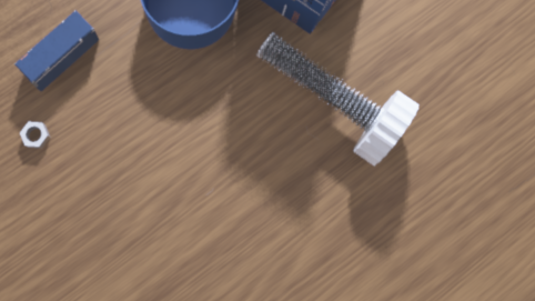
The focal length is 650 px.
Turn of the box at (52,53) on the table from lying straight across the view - 45 deg
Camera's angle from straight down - 10 deg
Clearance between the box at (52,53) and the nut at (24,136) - 2.2 centimeters
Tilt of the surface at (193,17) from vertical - 90 deg
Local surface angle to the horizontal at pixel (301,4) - 90 deg
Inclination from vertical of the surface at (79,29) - 89 deg
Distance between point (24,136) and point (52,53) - 5.7 centimeters
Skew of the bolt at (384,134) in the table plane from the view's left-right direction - 36 deg
